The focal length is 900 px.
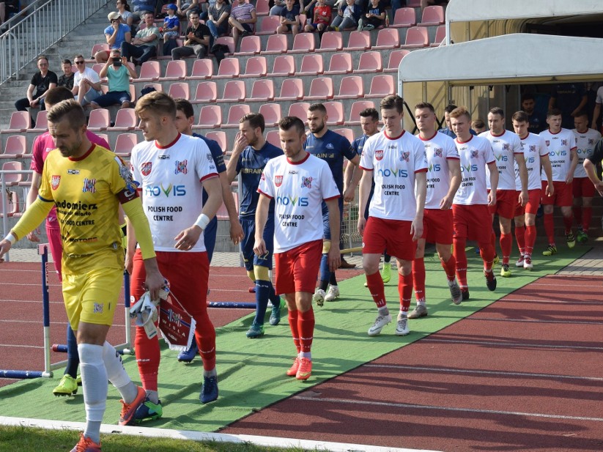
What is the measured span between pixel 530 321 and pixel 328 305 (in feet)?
7.68

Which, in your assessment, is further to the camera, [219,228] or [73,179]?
[219,228]

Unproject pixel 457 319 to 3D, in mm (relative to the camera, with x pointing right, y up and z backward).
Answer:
(1637, -984, -9393)

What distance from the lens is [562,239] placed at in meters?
15.9

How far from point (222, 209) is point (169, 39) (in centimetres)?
780

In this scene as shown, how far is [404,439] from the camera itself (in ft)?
18.3

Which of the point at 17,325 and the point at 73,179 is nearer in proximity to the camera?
the point at 73,179

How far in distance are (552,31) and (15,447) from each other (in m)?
16.7

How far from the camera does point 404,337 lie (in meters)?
8.59

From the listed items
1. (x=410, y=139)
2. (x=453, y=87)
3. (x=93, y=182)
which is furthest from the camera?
(x=453, y=87)

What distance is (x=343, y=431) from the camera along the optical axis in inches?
228

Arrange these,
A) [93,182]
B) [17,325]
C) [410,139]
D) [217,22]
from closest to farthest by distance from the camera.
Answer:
[93,182] < [410,139] < [17,325] < [217,22]

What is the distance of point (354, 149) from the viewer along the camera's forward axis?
1046cm

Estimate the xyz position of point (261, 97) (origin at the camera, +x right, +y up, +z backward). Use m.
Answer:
(-0.85, 2.75, -19.23)

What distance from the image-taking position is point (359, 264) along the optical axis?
44.9 ft

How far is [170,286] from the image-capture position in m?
6.26

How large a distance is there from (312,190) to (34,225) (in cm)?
231

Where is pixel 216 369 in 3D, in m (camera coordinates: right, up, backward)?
(-0.69, -1.17, -7.30)

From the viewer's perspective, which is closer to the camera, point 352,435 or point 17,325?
point 352,435

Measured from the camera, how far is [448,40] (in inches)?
552

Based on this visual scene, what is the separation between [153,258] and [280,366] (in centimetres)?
238

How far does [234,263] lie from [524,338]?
6.88m

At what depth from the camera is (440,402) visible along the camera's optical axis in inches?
252
